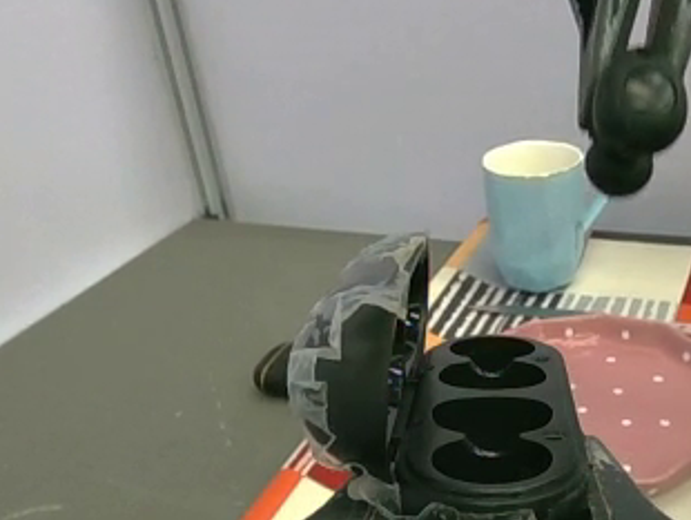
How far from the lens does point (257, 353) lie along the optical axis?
722 millimetres

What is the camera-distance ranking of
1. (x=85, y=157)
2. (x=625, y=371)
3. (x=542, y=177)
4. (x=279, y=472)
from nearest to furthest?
(x=279, y=472) < (x=625, y=371) < (x=542, y=177) < (x=85, y=157)

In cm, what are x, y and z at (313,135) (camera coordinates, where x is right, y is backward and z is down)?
(-3.1, -96.6, -13.1)

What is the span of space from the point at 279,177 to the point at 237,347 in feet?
1.052

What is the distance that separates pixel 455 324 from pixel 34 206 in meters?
0.426

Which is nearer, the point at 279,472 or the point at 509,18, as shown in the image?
the point at 279,472

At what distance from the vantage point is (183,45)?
99.4 cm

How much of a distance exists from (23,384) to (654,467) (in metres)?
0.505

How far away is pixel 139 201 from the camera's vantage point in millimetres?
985

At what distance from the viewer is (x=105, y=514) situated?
568 mm

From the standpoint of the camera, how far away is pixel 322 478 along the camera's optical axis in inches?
21.39

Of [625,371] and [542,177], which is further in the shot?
[542,177]

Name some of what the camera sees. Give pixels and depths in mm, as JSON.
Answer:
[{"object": "earbud", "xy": [634, 112], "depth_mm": 138}, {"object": "open black charging case", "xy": [489, 436], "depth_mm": 124}]

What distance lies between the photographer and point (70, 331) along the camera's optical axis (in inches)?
32.19

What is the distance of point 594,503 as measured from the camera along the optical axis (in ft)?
0.339

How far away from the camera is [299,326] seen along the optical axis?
2.461 ft

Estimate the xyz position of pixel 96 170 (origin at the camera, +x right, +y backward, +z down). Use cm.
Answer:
(-24.4, -93.5, -8.6)

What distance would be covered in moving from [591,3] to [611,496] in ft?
0.387
